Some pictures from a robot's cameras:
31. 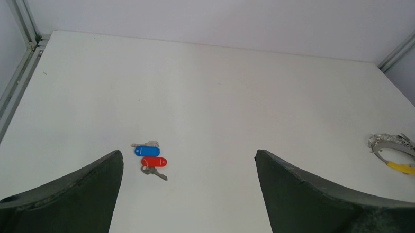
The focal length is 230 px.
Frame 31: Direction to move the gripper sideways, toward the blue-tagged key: left.
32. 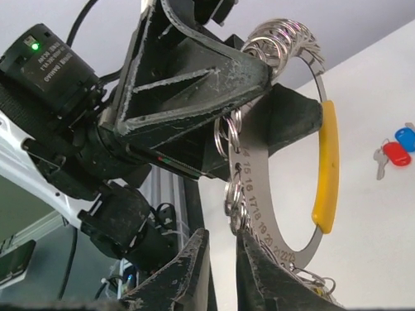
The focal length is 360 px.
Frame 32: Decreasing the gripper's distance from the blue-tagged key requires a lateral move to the right.
